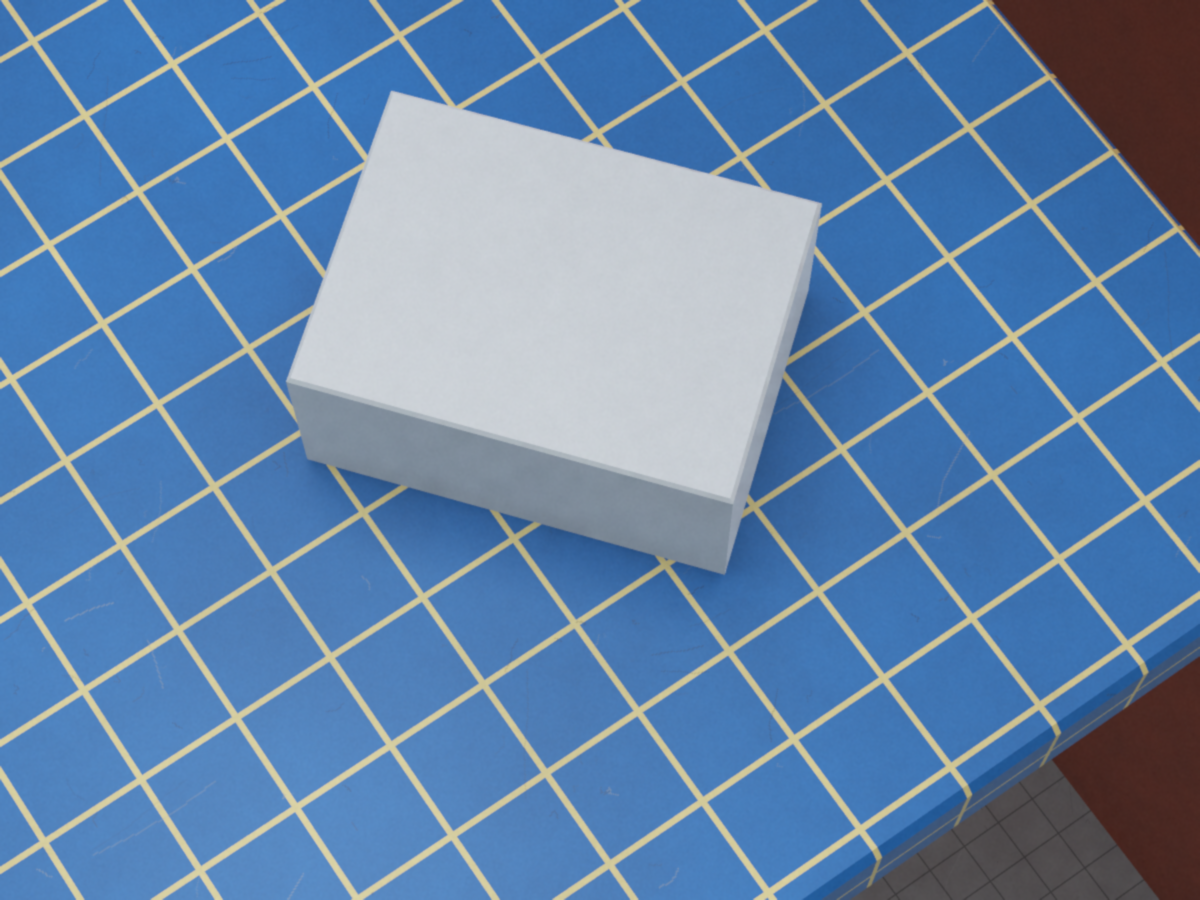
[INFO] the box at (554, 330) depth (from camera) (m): 0.581
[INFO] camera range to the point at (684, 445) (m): 0.572
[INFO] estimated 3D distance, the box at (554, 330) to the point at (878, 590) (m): 0.092
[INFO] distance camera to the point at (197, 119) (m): 0.650
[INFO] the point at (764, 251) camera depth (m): 0.587
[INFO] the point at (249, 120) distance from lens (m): 0.649
